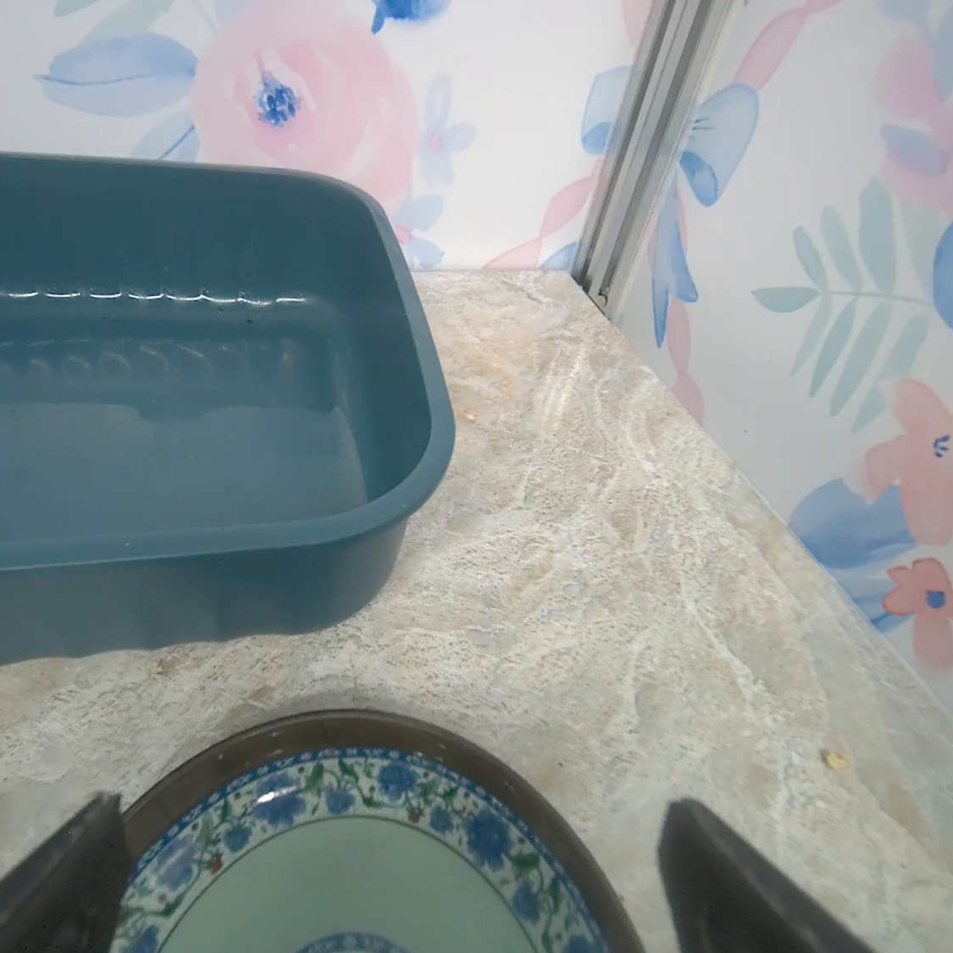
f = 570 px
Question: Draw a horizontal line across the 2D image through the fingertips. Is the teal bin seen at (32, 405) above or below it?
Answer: Above.

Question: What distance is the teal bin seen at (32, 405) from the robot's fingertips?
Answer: About 26.4 centimeters.

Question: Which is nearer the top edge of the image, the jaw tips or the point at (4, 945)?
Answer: The jaw tips.

